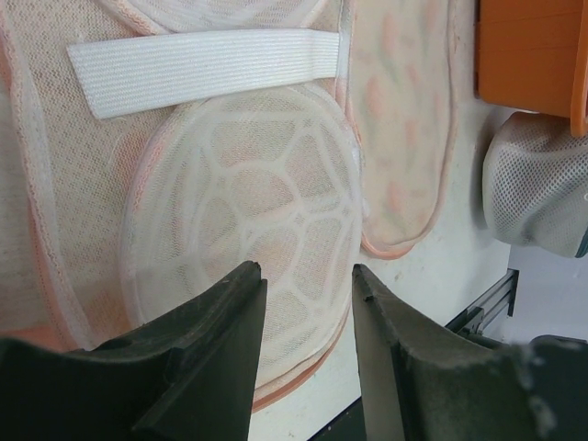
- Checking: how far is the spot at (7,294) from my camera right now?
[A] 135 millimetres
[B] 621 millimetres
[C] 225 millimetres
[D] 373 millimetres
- A
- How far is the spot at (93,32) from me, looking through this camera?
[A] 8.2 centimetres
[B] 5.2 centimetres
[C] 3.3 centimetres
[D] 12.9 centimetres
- D
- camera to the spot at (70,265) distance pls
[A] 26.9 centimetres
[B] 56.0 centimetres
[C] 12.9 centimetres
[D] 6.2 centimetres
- C
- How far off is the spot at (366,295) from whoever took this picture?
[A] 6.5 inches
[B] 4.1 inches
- B
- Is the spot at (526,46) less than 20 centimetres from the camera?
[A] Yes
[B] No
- B
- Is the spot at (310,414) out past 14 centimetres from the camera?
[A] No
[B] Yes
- B
